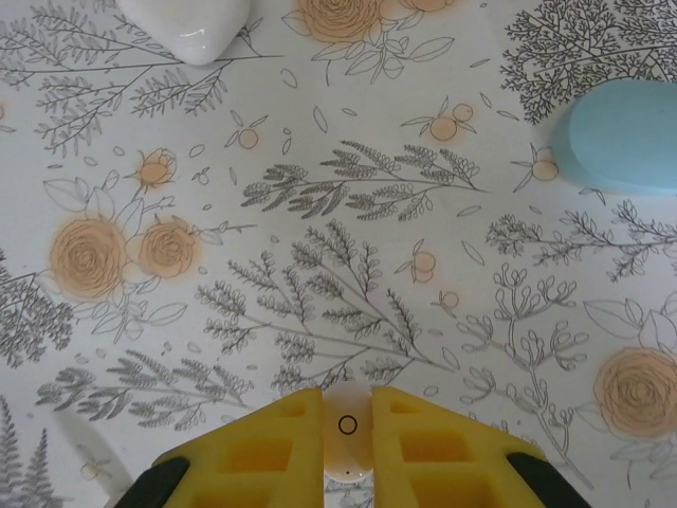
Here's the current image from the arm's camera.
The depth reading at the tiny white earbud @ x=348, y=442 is 3.6 inches.
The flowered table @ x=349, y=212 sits 7.4 inches from the camera.
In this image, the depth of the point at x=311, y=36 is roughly 7.5 inches.
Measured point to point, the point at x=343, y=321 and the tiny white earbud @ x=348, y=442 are 3.8 inches apart.
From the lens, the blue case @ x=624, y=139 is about 6.0 inches away.
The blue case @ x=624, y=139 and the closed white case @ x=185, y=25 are 7.2 inches apart.
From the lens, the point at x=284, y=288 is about 7.5 inches away.
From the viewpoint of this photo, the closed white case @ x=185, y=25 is 7.0 inches away.
